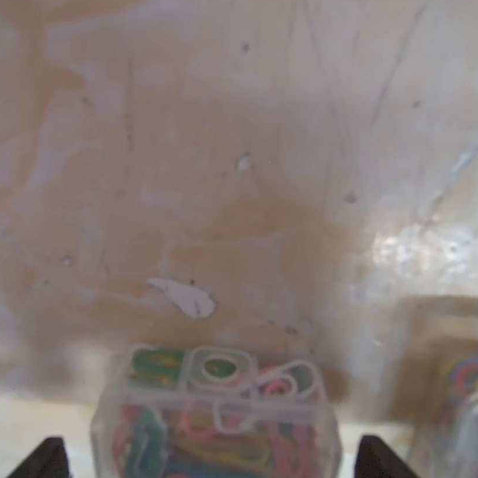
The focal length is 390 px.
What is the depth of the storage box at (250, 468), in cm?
8.1
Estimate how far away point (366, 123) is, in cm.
7.4
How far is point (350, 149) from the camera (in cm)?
7.6
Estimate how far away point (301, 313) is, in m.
0.092
